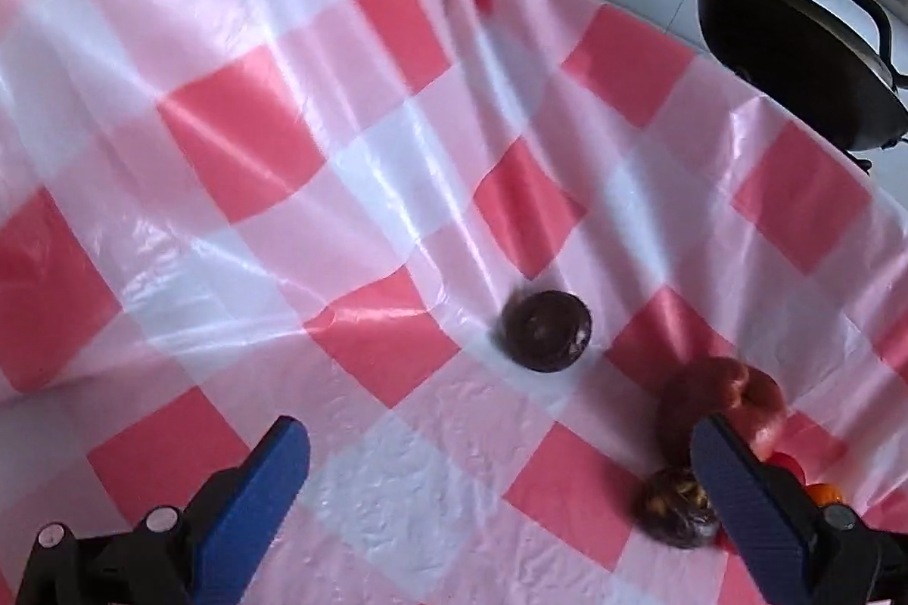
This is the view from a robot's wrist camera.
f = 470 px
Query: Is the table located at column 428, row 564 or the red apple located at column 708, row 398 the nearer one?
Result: The table.
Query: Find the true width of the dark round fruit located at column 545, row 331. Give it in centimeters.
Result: 4.7 cm.
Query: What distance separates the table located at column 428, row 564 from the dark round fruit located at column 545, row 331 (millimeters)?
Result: 123 mm.
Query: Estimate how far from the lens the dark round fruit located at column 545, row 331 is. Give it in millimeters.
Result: 225 mm.
